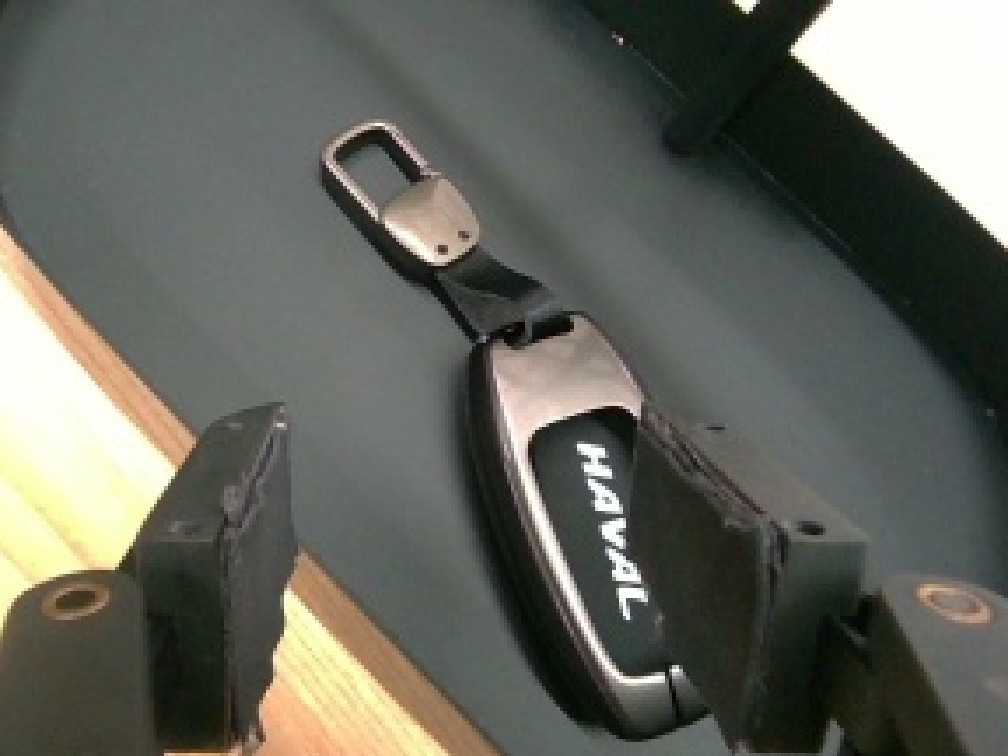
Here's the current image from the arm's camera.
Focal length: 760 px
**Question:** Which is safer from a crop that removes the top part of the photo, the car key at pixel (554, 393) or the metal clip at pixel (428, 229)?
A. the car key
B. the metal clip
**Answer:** A. the car key

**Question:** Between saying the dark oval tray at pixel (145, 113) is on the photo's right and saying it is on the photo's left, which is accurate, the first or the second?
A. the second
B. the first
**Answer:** A. the second

